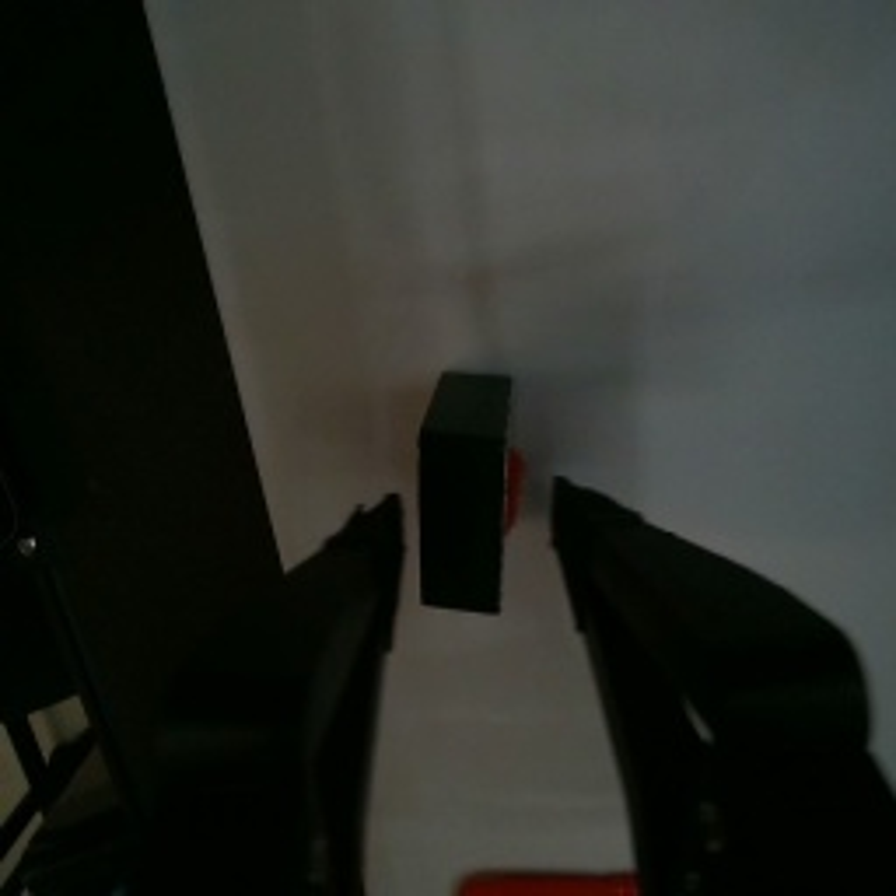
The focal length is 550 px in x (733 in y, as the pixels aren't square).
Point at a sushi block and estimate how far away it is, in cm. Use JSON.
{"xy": [467, 498], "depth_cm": 14.2}
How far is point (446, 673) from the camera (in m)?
0.205
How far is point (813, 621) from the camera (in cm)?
7.7
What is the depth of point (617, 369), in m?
0.162
